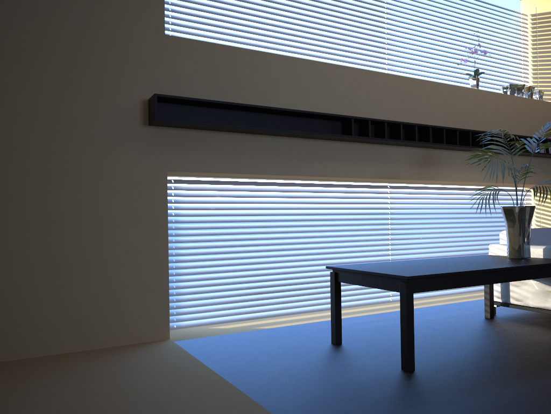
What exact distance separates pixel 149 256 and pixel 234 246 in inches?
38.4

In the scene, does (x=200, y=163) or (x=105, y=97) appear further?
(x=200, y=163)

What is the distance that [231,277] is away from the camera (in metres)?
4.61

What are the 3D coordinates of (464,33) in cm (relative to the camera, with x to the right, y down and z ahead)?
(246, -243, 623)

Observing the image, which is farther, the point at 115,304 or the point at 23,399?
the point at 115,304

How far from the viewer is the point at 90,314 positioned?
367 cm

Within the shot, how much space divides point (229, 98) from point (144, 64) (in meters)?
0.77

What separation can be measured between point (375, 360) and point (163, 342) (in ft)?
5.55

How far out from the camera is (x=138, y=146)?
3.87m

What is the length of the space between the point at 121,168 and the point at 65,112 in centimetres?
57

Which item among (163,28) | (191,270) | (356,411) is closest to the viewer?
(356,411)

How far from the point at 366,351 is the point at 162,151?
7.42 feet

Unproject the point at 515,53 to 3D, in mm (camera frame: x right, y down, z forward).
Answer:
(3405, -2348, 6761)

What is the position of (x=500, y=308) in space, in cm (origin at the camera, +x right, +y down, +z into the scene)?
(239, 94, 506)

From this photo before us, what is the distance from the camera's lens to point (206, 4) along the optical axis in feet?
14.9

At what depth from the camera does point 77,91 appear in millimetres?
3650

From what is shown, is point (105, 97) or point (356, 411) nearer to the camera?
point (356, 411)

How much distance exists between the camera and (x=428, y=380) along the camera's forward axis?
9.32 ft

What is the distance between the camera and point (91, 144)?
3693 millimetres

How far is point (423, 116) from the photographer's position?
5389 mm

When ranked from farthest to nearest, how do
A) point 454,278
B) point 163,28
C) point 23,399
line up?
point 163,28
point 454,278
point 23,399

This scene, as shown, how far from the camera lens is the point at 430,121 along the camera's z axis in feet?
17.8

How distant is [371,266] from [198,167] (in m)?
1.67
